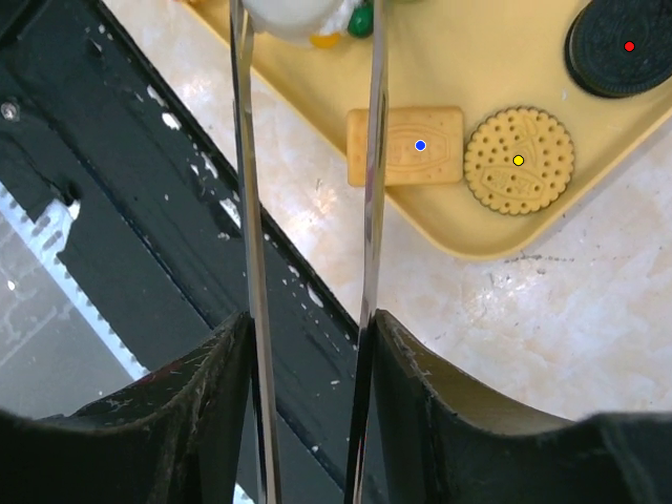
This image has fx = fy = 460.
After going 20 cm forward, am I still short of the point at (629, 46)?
No
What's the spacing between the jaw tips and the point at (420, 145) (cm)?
10.8 cm
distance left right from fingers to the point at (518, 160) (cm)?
Right: 9.4 cm
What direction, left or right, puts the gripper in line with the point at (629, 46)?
Right
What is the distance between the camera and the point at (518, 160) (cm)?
21.0 cm
